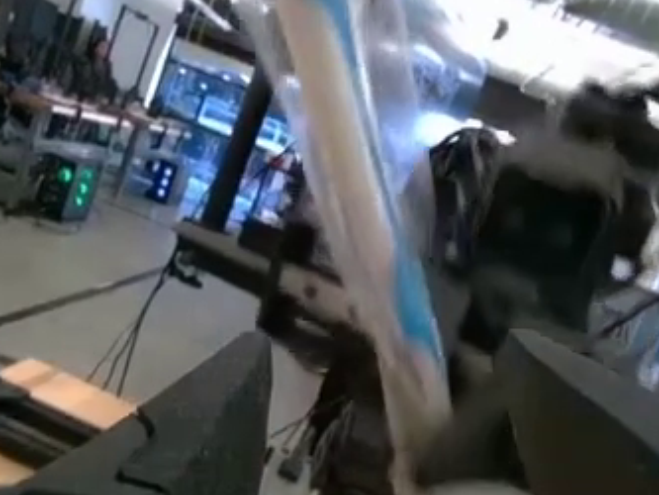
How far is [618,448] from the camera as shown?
0.072 m

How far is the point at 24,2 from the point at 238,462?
504.0cm

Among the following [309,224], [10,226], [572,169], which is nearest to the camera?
[572,169]

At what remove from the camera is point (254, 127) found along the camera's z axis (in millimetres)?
1127

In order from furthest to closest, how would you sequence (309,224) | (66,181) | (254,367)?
(66,181) → (309,224) → (254,367)

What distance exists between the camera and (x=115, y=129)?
506.4 cm

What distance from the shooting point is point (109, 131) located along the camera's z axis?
4987 mm

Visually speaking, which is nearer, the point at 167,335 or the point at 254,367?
the point at 254,367

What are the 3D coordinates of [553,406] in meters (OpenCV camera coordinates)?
(0.030, 0.022, 0.087)

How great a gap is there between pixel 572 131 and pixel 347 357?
13.4 centimetres

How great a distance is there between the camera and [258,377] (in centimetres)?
9.0

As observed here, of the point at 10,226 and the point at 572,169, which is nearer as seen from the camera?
the point at 572,169

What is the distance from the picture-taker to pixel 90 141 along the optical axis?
4.899 meters

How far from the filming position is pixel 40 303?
125.55 inches

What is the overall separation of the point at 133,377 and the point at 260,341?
9.408 feet

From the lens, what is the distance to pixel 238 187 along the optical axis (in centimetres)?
114.8

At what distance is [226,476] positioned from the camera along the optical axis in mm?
77

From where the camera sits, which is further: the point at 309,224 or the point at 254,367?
the point at 309,224

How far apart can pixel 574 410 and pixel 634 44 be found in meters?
4.738

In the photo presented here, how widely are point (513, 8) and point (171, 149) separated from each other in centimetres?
286.8

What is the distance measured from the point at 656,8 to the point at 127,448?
4543 mm

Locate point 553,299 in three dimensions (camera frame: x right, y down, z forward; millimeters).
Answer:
(82, 19, 236)

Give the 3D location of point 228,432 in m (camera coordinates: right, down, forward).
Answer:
(-0.012, 0.022, 0.077)
